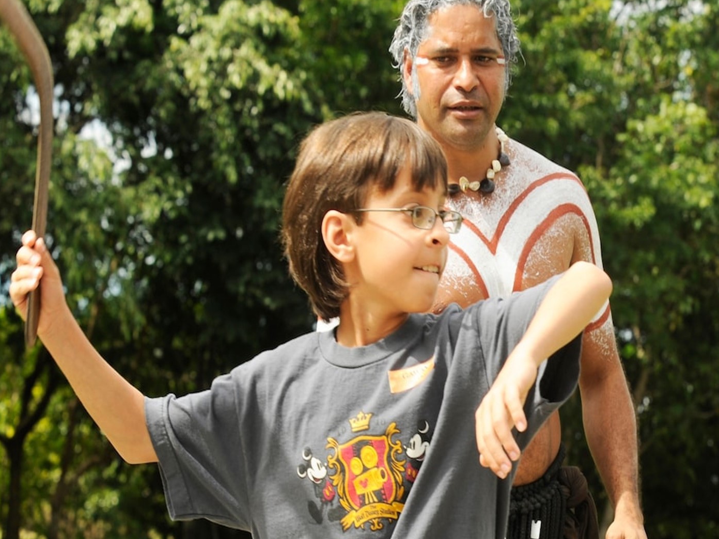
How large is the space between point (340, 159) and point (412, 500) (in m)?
0.62

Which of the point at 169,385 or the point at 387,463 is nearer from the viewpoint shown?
the point at 387,463

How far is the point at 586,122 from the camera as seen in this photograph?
13374 mm

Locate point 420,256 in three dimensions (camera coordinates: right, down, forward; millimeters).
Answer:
(107, -23, 2100)

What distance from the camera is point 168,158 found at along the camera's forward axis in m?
12.6

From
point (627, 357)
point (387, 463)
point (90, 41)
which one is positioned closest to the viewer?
point (387, 463)

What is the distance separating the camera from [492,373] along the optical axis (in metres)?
2.03

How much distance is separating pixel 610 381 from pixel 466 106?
2.37ft

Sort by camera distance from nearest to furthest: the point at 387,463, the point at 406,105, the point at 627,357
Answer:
the point at 387,463 < the point at 406,105 < the point at 627,357

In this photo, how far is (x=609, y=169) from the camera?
14.1m

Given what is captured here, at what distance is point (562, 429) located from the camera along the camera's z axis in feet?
48.9

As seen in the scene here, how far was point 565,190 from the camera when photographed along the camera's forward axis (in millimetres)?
2793

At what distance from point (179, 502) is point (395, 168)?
72cm

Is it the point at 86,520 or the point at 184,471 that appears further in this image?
the point at 86,520

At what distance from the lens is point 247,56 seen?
1138 centimetres

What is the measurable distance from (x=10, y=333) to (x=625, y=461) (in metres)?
13.8

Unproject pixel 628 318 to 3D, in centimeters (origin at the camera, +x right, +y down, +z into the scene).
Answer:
(300, 54, 1330)

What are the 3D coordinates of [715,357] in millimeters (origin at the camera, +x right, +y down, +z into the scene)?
(4503, 1107, 15076)

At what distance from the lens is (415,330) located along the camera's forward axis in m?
2.16

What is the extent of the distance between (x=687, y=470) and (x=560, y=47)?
6250mm

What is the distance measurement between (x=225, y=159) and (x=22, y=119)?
8.62 feet

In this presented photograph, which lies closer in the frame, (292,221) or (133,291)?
(292,221)

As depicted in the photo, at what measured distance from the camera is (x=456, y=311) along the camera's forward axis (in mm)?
2174
